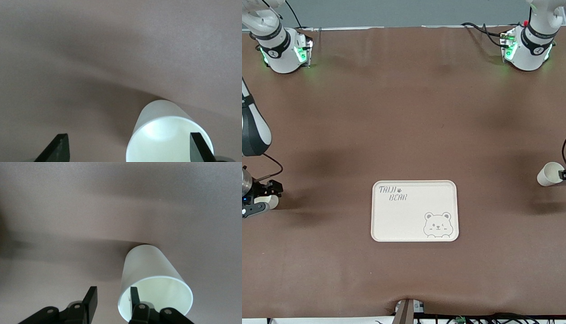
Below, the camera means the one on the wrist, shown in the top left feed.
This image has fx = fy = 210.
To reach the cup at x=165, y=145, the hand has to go right.
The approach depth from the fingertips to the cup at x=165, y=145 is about 2.9 inches.
